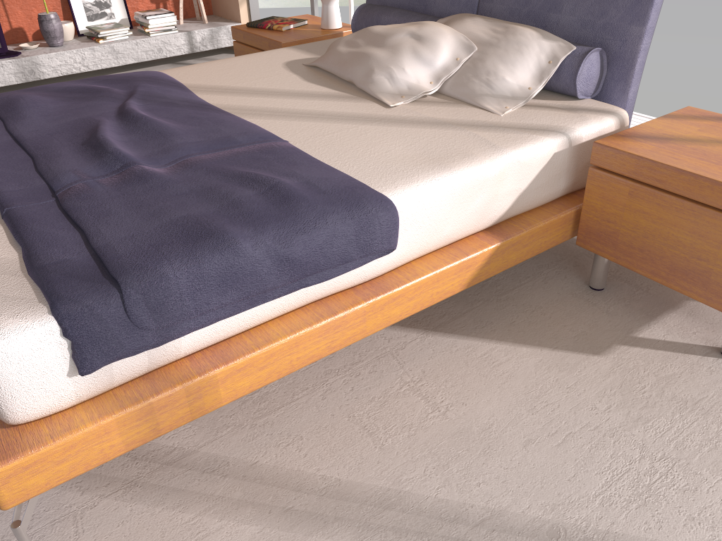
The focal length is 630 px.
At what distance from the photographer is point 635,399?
1820 millimetres

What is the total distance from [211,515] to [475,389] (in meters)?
0.83

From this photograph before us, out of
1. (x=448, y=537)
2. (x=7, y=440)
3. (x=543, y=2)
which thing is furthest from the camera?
(x=543, y=2)

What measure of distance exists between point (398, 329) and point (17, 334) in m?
1.20

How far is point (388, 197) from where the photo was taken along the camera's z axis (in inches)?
68.9

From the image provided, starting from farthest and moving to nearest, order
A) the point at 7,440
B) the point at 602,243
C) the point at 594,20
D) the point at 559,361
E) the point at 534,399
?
the point at 594,20, the point at 602,243, the point at 559,361, the point at 534,399, the point at 7,440

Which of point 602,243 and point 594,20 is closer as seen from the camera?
point 602,243

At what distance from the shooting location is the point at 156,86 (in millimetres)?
2629

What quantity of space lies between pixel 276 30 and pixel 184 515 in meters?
2.97

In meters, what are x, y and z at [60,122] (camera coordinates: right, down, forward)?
(-1.09, -0.53, 2.26)

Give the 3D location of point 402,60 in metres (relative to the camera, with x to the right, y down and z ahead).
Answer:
(0.17, -0.84, 2.50)

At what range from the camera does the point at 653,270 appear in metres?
2.01

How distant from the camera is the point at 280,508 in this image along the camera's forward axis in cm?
154

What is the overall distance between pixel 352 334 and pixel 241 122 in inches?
37.5

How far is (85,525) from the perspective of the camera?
1.52m

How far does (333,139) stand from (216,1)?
4344mm

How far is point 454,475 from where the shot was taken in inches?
63.4

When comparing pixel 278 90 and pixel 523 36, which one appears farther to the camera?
pixel 278 90

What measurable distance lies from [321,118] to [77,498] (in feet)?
4.78

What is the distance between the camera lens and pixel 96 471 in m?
1.66

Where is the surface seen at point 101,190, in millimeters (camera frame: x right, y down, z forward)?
(-717, -222, 1731)

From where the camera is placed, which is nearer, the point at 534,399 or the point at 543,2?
the point at 534,399

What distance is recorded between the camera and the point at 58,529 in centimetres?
151
